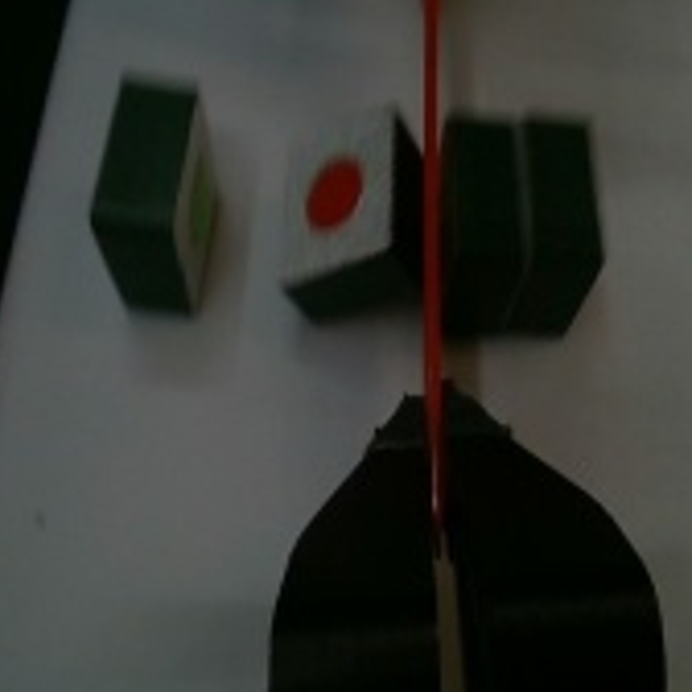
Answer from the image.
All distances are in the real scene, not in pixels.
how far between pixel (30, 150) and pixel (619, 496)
approx. 188 mm
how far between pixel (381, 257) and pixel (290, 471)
approx. 49 mm
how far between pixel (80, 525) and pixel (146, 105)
approx. 80 mm
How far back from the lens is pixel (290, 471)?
approx. 169 mm
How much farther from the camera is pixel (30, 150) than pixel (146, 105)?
approx. 37 mm
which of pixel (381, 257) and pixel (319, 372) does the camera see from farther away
pixel (319, 372)
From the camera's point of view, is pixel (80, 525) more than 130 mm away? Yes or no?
yes
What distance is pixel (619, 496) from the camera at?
approx. 168 mm
